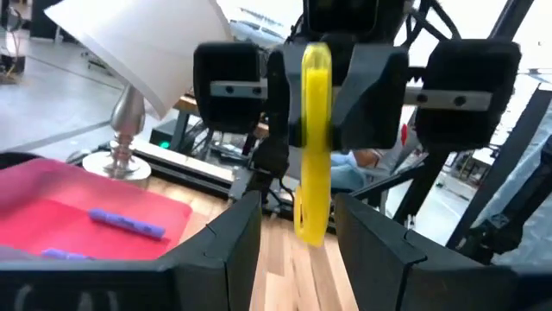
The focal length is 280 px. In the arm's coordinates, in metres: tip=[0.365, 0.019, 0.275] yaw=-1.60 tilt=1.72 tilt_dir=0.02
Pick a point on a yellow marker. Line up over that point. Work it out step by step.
Yellow marker: at (314, 137)
Spot straight below the gripper: (303, 206)
Offset right in the image ≈ -0.005 m (as if seen from straight overhead; perspective puts the point's pixel right of the landing spot)
Offset up in the image ≈ 0.001 m
Image right, in the arm's axes = (cos(yaw), sin(yaw)) = (cos(-1.60), sin(-1.60)) = (-0.029, -1.000)
Image up, in the arm's axes = (-sin(yaw), cos(yaw)) = (1.000, -0.029)
Move = offset right × image right + offset up × image up = -0.005 × (-0.029, -1.000) + 0.001 × (1.000, -0.029) = (0.001, 0.005) m
New position = tip + move = (0.365, 0.019) + (0.001, 0.005) = (0.366, 0.024) m
Length of the move = √(0.001² + 0.005²) = 0.005 m
Lined up before moving (within 0.02 m)? 0.005 < 0.02, so yes
